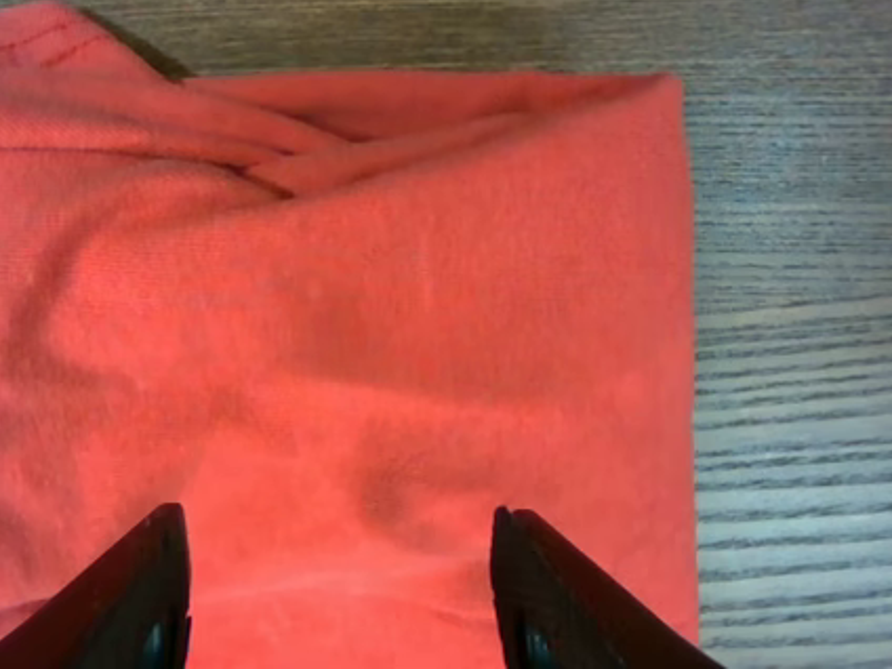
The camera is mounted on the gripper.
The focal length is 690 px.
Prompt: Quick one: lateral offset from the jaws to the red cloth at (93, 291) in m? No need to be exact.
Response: 0.05 m to the left

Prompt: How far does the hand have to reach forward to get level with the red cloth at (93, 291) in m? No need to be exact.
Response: 0.05 m

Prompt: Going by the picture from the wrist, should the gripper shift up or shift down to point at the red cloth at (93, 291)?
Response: Up

